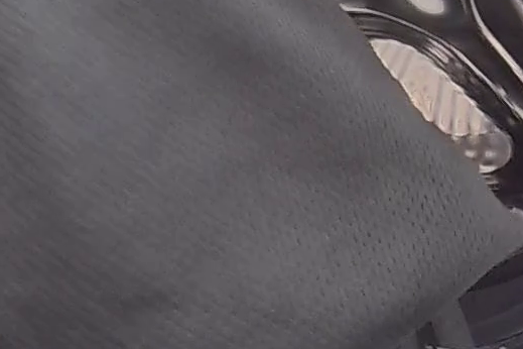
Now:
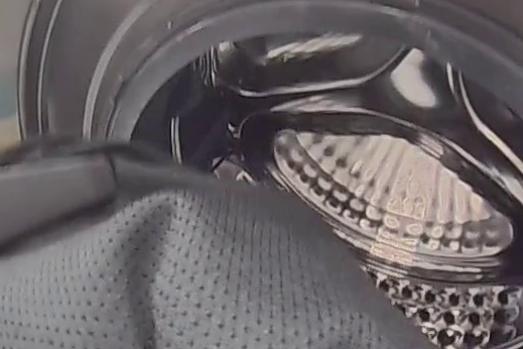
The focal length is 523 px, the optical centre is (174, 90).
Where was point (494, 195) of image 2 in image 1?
[496, 110]
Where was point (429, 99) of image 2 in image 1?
[437, 5]
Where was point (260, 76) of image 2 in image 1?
out of view
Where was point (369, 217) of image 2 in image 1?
hidden
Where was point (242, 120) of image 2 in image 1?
hidden
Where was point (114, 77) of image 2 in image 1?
out of view
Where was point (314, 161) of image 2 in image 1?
hidden
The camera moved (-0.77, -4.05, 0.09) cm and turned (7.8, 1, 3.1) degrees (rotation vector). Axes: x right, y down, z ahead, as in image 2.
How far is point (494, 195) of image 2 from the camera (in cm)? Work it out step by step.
Same point in image 1: (496, 110)
Lens distortion: too large to triangulate
Estimated depth: about 48.9 cm
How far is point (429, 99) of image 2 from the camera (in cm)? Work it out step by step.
Same point in image 1: (437, 5)
Lens distortion: too large to triangulate
Estimated depth: about 48.3 cm
